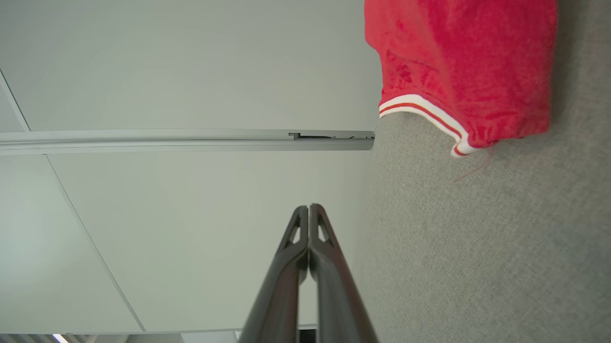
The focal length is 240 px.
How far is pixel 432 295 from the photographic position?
0.691ft

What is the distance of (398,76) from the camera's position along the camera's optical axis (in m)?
0.202

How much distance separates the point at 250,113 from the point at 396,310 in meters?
0.538

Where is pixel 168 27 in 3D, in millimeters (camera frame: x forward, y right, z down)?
(523, -312, -374)

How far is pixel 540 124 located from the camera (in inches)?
4.55

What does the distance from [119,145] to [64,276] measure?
574 millimetres

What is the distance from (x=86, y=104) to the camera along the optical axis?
1.867 ft

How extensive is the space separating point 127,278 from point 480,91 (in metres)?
1.073

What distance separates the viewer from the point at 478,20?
0.398ft

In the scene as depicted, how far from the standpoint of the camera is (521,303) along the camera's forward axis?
0.129 meters

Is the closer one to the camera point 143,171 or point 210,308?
point 143,171

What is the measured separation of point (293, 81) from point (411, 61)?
456 mm

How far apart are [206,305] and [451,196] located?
3.262ft

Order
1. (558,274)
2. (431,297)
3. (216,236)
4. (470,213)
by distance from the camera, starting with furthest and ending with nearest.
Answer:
1. (216,236)
2. (431,297)
3. (470,213)
4. (558,274)

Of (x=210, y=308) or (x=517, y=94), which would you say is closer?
(x=517, y=94)

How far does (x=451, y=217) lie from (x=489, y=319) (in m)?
0.074

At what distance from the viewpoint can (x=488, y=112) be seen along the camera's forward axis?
5.01 inches

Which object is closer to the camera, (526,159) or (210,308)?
(526,159)

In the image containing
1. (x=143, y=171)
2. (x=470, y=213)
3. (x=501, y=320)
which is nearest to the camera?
(x=501, y=320)

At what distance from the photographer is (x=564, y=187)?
4.34 inches

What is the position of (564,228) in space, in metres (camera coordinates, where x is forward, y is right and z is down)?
(0.109, 0.127, 0.019)

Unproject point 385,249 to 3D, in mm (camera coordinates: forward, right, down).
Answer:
(327, 112, 83)

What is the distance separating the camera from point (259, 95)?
591mm
